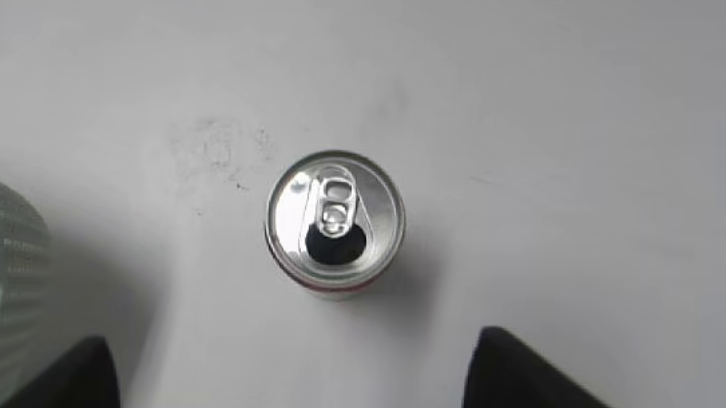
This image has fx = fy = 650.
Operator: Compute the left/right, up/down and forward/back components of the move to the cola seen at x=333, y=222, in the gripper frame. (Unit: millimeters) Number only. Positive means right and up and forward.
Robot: [17, -22, 132]
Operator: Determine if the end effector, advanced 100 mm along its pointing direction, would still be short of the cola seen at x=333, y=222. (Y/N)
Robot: Y
